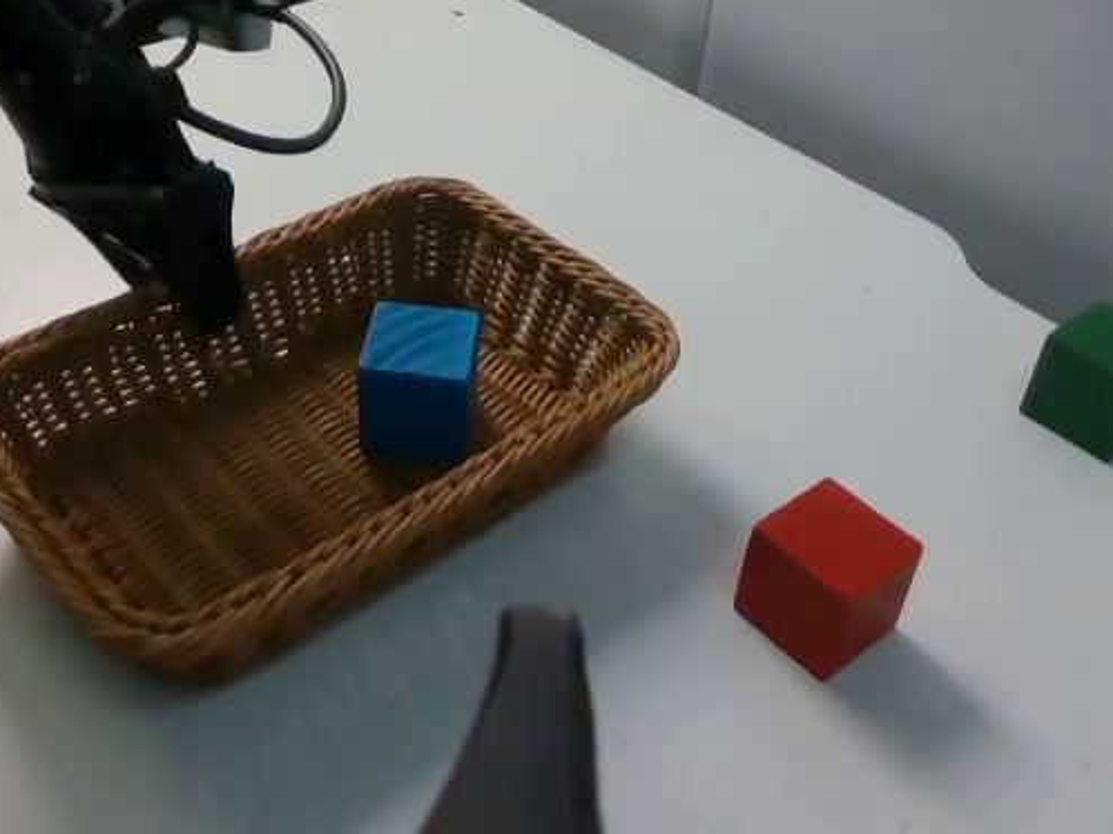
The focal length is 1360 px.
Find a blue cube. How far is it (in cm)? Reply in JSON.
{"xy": [420, 348], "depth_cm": 61.0}
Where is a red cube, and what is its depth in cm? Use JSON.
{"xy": [828, 571], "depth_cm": 53.5}
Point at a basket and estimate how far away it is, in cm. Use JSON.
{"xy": [177, 471], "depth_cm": 62.5}
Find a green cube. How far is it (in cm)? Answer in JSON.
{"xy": [1096, 389], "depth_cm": 65.8}
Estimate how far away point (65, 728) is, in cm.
52.1
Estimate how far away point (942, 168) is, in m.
0.876
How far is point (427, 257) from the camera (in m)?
0.726
